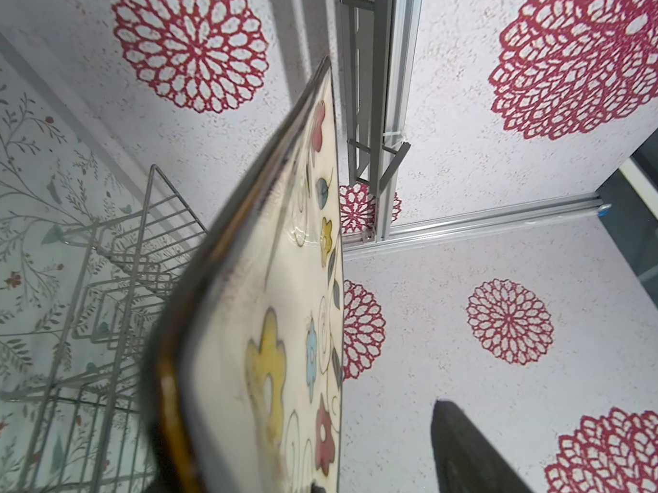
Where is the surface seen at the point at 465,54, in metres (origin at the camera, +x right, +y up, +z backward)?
(0.185, 0.245, -0.426)

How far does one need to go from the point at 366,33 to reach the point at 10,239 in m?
0.364

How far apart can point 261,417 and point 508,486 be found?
5.5 centimetres

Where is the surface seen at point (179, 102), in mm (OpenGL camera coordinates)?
(-204, 185, -444)

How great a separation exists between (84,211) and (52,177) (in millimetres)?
52

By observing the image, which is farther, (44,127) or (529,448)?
(529,448)

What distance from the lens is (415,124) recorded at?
1.695 feet

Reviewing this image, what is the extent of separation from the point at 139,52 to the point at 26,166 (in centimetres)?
17.1

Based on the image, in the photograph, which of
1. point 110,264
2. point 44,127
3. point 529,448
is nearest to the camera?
point 44,127

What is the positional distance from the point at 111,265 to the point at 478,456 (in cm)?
47.6

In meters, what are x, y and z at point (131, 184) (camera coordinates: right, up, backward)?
(-0.301, 0.090, -0.501)

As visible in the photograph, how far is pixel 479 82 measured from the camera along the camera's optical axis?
0.465 meters

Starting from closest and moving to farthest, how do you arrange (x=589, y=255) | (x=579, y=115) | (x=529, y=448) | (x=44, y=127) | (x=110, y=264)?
(x=44, y=127)
(x=110, y=264)
(x=579, y=115)
(x=529, y=448)
(x=589, y=255)

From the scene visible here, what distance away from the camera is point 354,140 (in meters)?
0.393

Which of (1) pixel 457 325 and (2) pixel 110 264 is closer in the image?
(2) pixel 110 264

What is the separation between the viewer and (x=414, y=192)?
2.198ft

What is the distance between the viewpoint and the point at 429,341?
678mm

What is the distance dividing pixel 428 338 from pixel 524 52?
503 millimetres

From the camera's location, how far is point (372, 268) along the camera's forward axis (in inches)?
30.27

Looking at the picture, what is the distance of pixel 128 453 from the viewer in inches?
16.24

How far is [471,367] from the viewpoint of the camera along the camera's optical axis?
64.6cm

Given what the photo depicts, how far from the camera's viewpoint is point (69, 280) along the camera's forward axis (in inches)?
14.20

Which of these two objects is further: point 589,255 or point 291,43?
point 589,255
